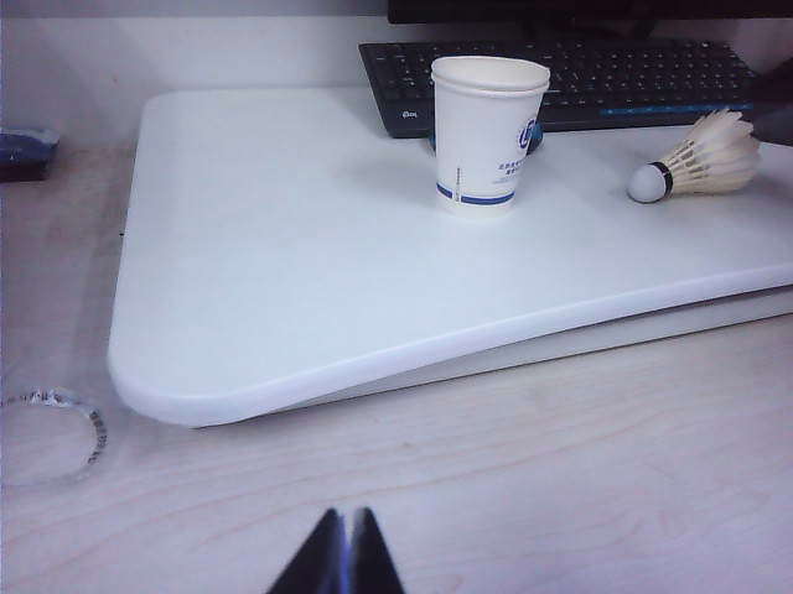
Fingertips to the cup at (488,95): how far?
291 mm
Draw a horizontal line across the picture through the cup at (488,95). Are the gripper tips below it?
yes
